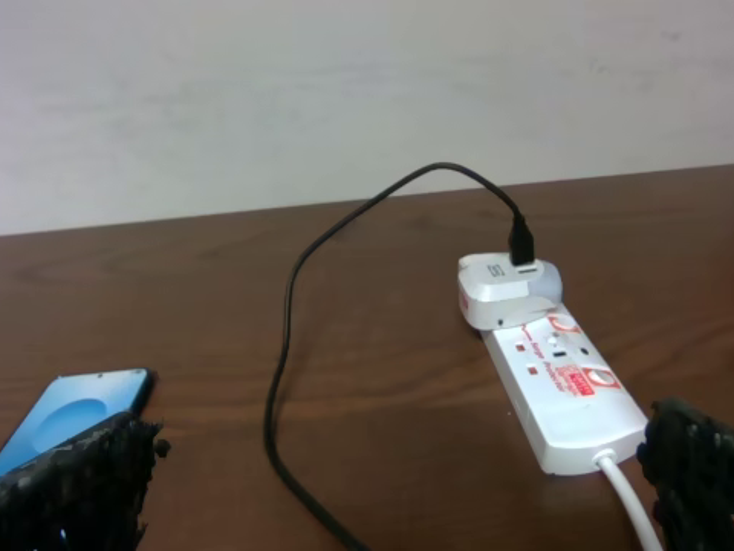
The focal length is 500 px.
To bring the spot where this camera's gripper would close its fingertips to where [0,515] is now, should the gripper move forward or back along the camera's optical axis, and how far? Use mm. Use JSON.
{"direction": "back", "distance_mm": 30}

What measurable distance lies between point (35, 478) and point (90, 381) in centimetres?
33.1

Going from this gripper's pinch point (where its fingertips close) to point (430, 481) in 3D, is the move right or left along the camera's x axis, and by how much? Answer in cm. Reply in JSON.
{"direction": "right", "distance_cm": 3.2}

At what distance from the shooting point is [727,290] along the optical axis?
39.7cm

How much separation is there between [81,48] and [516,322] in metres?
0.52

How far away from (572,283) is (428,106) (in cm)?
27.4

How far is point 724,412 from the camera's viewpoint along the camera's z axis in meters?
0.29

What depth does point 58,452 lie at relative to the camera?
0.08 m

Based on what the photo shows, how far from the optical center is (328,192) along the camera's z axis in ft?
2.02

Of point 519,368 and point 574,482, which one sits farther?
point 519,368

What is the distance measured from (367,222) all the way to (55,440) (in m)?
0.36

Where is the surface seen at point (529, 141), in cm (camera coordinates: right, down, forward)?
(20.1, -16.5, 60.1)

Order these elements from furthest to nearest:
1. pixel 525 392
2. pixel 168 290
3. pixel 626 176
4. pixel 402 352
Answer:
pixel 626 176, pixel 168 290, pixel 402 352, pixel 525 392

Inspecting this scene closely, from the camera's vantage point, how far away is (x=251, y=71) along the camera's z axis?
0.54m

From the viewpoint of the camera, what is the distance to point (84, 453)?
80 mm

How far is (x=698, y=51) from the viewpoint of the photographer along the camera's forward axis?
1.839 ft

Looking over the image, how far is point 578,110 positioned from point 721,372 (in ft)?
1.23

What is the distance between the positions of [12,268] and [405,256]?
0.43m

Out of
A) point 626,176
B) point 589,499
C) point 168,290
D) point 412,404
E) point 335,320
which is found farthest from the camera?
point 626,176

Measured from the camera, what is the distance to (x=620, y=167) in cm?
62.3

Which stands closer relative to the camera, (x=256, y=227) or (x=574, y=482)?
(x=574, y=482)

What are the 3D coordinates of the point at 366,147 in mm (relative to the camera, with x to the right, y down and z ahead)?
(0, -152, 592)

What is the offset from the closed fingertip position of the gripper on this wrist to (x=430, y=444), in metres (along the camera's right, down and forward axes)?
(0.035, 0.067, 0.201)

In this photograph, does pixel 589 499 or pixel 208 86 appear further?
pixel 208 86

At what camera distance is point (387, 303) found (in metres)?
0.43

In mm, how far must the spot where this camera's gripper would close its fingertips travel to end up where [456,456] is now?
210

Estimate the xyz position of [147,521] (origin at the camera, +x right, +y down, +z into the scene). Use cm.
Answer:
(-11.9, 13.3, 27.2)
